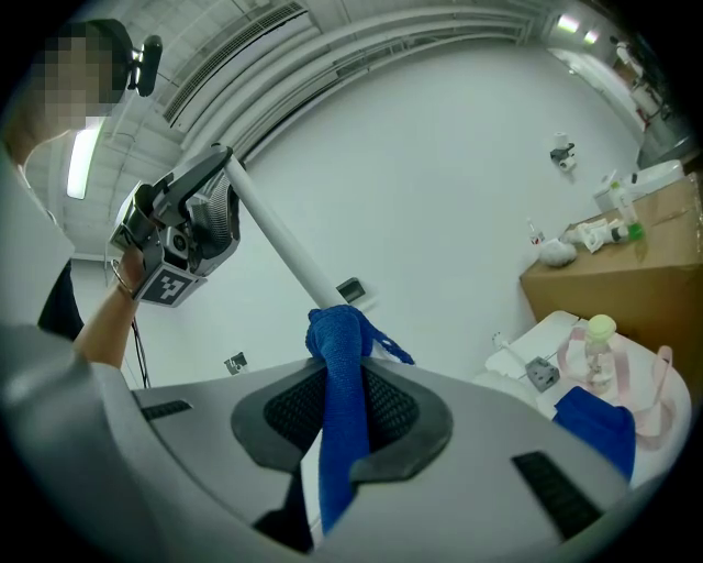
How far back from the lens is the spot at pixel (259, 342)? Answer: That's 113.6 centimeters.
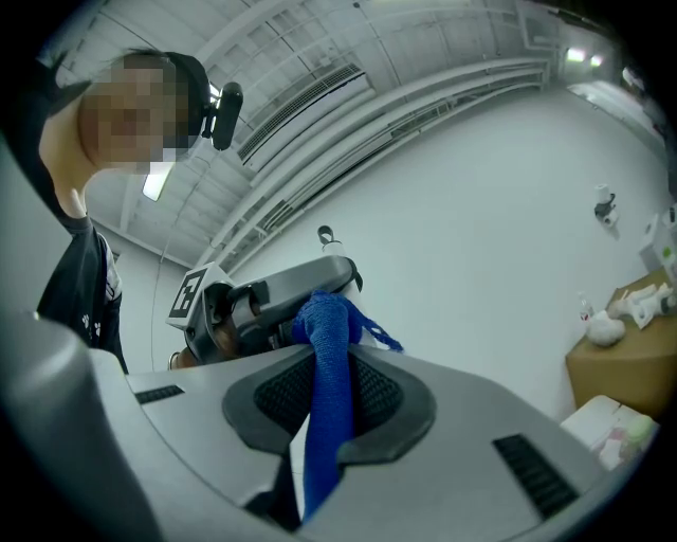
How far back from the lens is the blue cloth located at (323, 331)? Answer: That's 9.6 centimeters.
